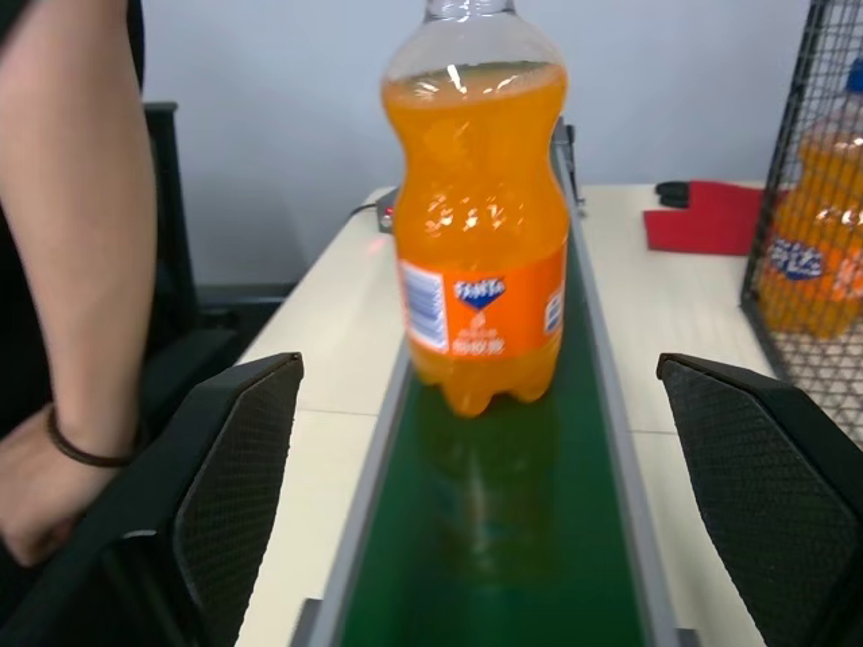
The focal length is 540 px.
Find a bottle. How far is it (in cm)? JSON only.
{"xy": [475, 86], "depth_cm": 15.6}
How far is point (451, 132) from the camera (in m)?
0.16
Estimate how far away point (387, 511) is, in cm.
16.9
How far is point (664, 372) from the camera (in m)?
0.10
